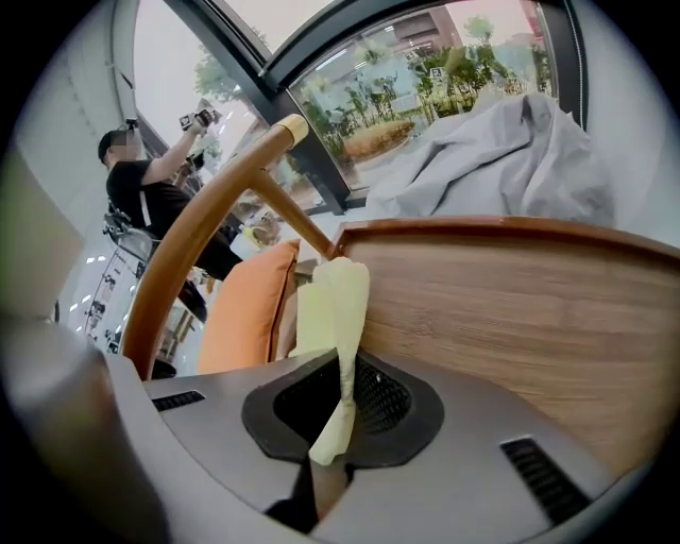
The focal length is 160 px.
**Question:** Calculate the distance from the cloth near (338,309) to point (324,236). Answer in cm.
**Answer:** 10.0 cm.

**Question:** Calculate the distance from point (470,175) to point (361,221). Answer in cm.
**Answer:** 29.3 cm.

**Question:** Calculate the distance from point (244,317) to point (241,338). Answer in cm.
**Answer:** 6.0 cm.

